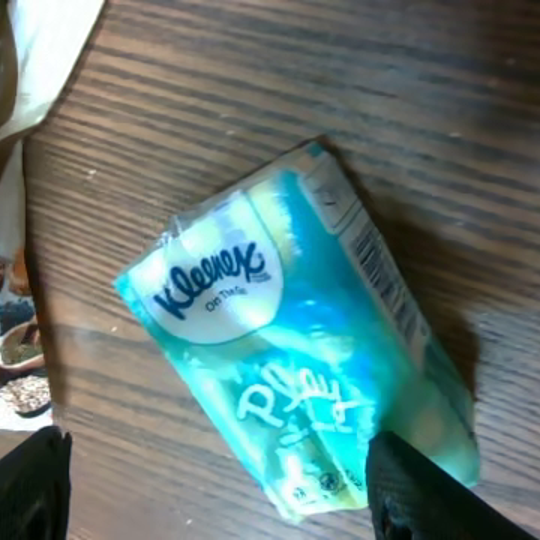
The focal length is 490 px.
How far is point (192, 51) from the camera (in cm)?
10.7
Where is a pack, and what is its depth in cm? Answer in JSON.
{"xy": [297, 360], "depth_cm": 10.0}
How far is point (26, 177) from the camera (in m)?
0.14
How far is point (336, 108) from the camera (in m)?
0.10
